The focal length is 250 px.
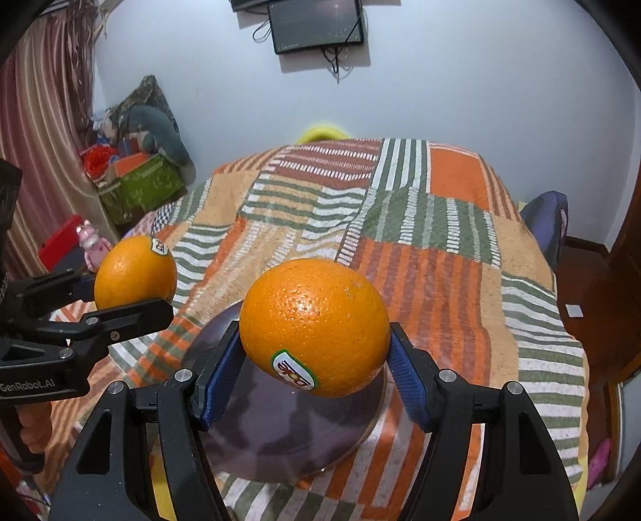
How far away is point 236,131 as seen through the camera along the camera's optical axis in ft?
3.841

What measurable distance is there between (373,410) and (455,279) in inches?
7.28

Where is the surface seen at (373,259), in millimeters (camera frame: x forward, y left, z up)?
(301, -74, 8)

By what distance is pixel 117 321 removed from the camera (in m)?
0.091

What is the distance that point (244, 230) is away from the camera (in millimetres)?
382

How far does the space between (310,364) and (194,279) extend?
0.320 m

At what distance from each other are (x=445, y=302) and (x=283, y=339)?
0.751ft

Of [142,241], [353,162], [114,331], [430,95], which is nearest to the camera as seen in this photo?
[114,331]

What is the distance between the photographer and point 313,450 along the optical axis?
0.147 m

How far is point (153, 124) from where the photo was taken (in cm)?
105.4

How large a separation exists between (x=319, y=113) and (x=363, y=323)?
47.03 inches

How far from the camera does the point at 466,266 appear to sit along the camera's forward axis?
0.267 metres

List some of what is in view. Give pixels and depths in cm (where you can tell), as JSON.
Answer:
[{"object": "plate", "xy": [280, 437], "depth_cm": 16.3}, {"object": "screen", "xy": [316, 24]}, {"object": "green box", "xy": [140, 188], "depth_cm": 112.0}]

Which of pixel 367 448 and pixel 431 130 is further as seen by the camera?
pixel 431 130

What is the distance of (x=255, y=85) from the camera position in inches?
38.14

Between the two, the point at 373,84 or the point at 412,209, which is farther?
the point at 373,84

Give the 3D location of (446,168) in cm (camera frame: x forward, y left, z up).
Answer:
(39.5, -25.2, 18.5)

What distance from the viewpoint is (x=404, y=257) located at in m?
0.291
